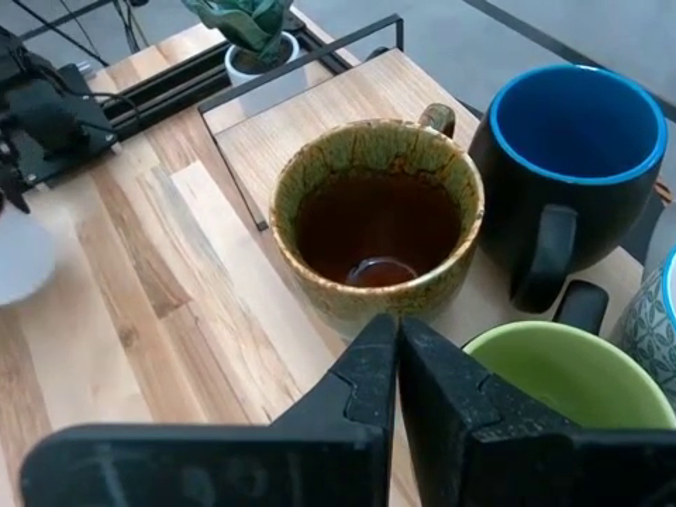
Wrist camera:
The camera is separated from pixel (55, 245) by 578 mm.
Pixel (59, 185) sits 637 mm from the camera.
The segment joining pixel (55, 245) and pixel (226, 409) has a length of 326 mm.
